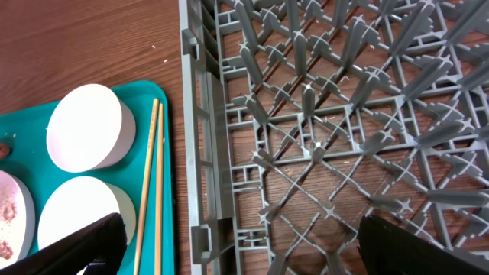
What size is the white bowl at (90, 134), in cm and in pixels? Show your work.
Real size ≈ 11.8 cm
Edges: (55, 163), (120, 101)
Size in pixels = √((120 - 55)² + (163 - 101)²) = 90 px
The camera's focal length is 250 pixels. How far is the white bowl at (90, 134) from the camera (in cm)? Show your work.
Depth = focal length · real size / size in pixels = 250 · 11.8 / 90 = 32.8 cm
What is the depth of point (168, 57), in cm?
37.3
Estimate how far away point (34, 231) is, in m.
0.36
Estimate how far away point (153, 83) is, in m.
0.35
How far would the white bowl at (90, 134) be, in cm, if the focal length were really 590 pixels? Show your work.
Depth = focal length · real size / size in pixels = 590 · 11.8 / 90 = 77.4 cm
